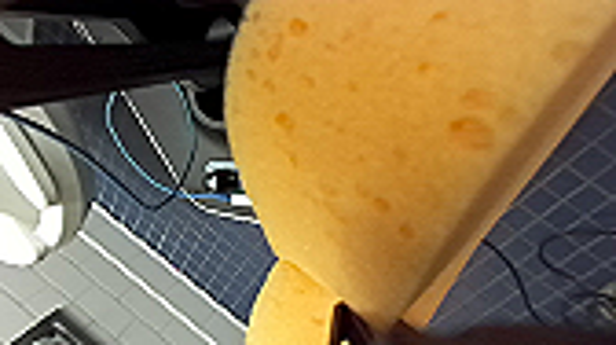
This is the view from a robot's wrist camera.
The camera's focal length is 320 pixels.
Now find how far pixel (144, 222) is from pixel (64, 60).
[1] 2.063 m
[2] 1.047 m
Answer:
[2] 1.047 m
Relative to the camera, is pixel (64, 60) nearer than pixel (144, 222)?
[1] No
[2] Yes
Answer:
[2] Yes
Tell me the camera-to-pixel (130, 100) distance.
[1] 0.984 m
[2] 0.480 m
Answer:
[2] 0.480 m
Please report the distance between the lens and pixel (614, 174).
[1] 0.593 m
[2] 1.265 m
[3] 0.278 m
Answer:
[1] 0.593 m
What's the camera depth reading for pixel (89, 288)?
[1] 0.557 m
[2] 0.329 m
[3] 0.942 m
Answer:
[3] 0.942 m
